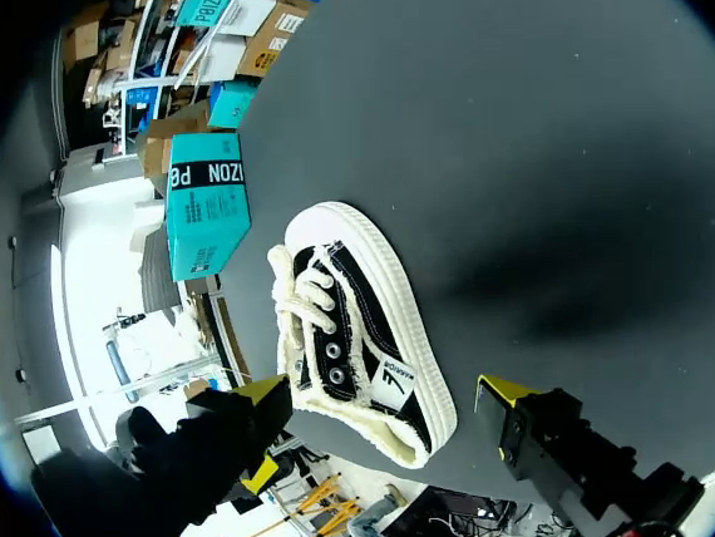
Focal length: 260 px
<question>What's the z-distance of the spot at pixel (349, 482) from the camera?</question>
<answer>Around 85.6 in.</answer>
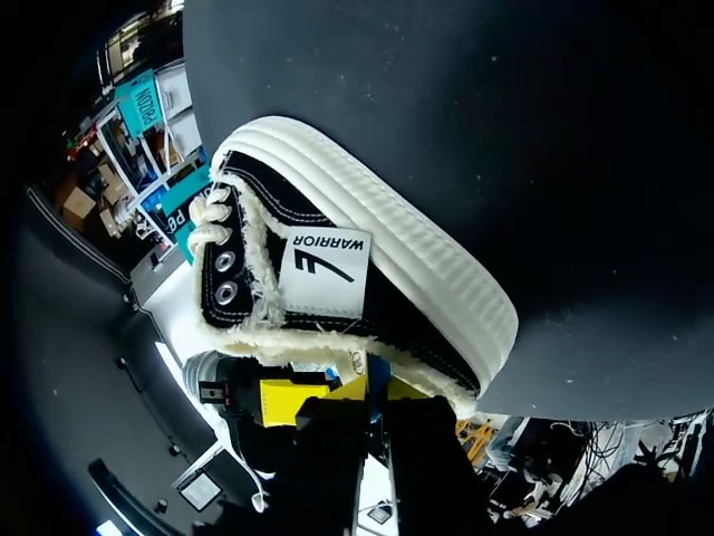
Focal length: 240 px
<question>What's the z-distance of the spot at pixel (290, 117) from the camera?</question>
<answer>Around 4.6 in.</answer>
